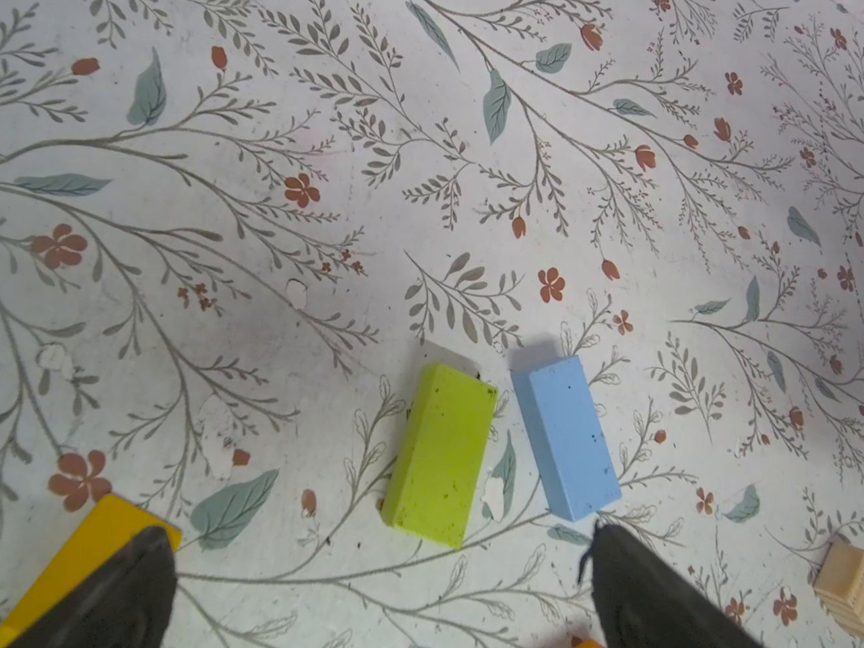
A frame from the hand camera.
5 centimetres wide hole, the blue block at [554, 396] pass or not
(yes/no)
yes
Please work out how wide the green block at [427, 507] is. Report lengths in cm. A rough figure will do. Write numbers in words.
three centimetres
Which of these two is further from the camera: the yellow block at [114, 520], the tan cube at [853, 589]?
the tan cube
closer to camera: the green block at [427, 507] or the blue block at [554, 396]?
the green block
